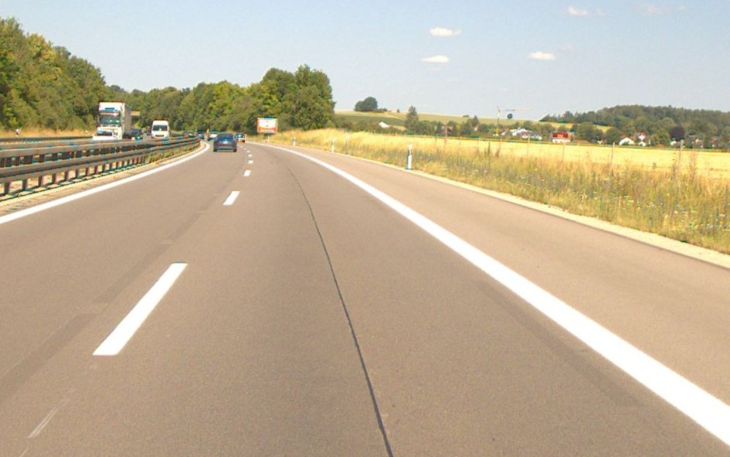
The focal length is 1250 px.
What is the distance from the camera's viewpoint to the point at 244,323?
10017 mm

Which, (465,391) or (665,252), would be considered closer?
(465,391)

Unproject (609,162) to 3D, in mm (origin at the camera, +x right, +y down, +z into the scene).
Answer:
(7144, -1838, 36822)

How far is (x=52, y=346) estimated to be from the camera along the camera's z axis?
8.82 meters

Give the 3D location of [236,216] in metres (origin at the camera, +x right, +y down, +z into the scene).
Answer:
(-2.25, -0.19, 21.87)

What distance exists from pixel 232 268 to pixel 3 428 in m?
7.30

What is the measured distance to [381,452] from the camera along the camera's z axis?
6098 millimetres

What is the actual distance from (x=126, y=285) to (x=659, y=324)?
511cm

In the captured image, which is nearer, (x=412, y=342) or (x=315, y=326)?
(x=412, y=342)

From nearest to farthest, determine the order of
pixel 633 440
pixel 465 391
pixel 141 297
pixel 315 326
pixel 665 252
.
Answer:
1. pixel 633 440
2. pixel 465 391
3. pixel 315 326
4. pixel 141 297
5. pixel 665 252

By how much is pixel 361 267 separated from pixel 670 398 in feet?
22.7

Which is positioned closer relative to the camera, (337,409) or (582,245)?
(337,409)

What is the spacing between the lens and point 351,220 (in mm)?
21112

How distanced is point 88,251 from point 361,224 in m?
5.73

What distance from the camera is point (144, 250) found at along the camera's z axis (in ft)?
51.8

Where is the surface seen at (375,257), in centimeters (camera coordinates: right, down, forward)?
(12, 34, 1517)

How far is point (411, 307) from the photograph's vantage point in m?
10.9

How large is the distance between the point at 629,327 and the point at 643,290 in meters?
2.40

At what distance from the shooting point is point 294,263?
47.4ft

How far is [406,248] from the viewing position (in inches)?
644

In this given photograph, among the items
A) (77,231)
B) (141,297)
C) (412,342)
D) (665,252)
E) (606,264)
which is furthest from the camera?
(77,231)

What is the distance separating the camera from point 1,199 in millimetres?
25644

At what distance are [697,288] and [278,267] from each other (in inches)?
176
